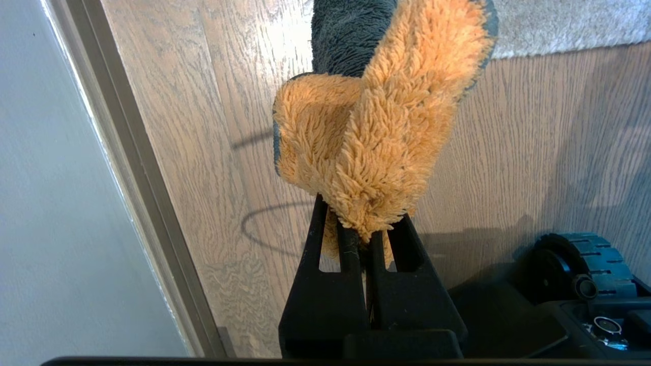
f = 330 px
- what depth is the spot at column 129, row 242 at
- 43.1 cm.
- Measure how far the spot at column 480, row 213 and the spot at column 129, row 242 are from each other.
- 50.3 cm.
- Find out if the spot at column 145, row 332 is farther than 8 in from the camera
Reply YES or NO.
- YES.
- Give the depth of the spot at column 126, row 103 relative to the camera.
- 42.5 cm.
